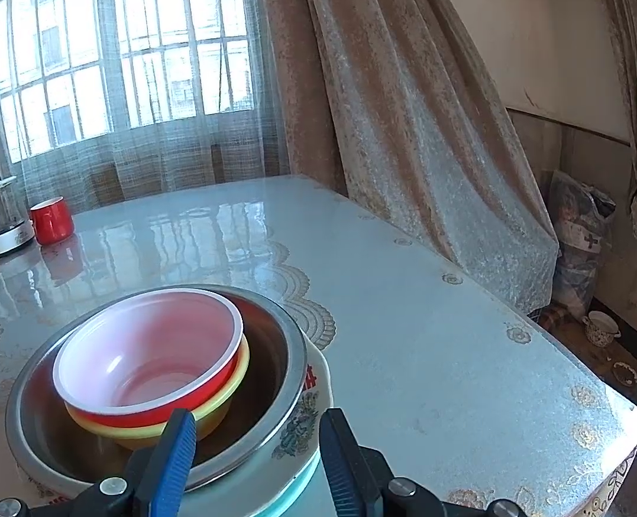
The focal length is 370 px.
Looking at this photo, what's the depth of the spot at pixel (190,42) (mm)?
1070mm

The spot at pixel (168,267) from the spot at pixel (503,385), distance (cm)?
42.7cm

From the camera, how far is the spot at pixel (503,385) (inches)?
10.3in

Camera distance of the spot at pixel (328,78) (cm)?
100.0cm

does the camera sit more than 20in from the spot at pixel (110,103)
Yes

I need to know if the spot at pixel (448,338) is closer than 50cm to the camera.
Yes

